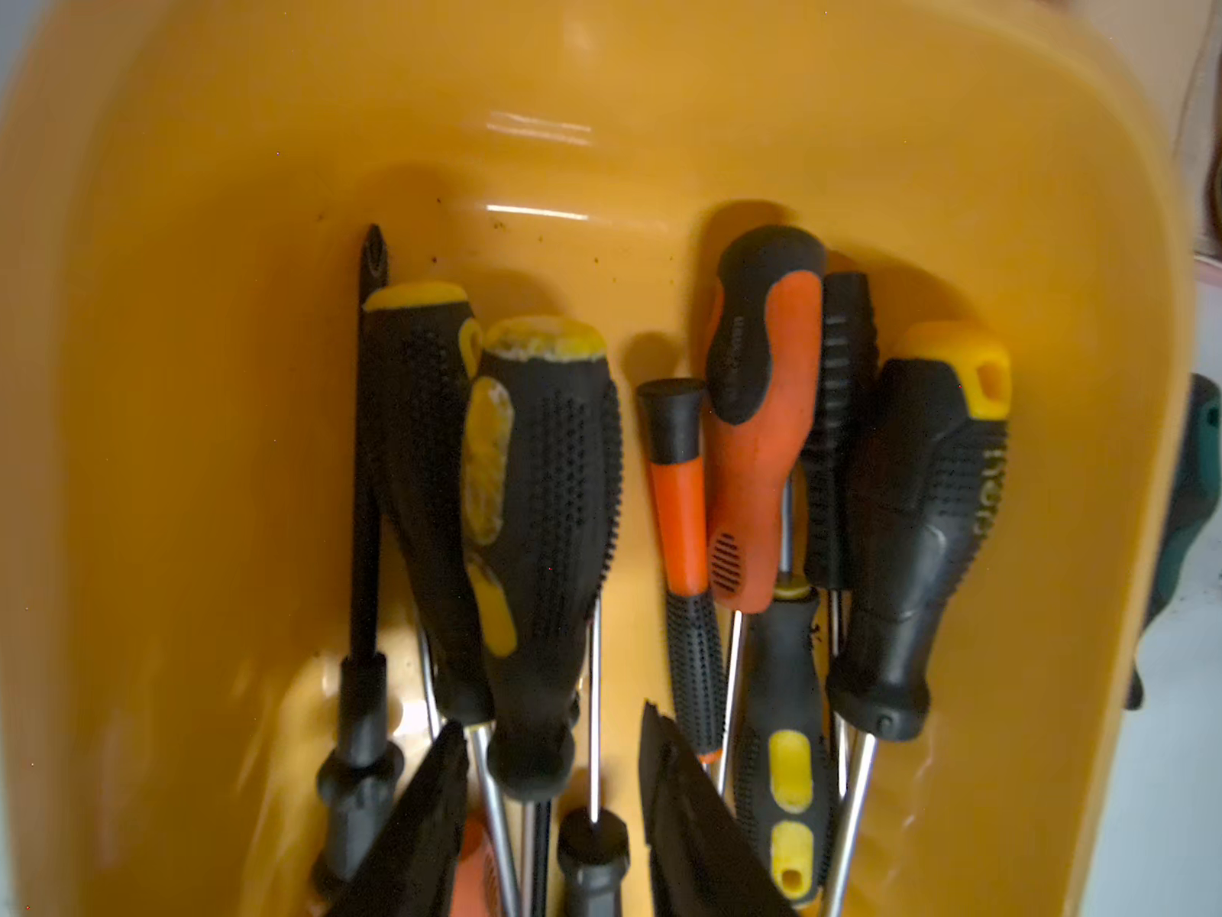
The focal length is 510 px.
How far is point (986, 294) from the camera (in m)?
0.101
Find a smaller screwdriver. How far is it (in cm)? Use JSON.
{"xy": [673, 399], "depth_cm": 11.3}
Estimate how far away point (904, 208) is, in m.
0.098
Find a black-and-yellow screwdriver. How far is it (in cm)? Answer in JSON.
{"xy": [540, 450], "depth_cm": 7.1}
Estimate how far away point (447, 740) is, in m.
0.084
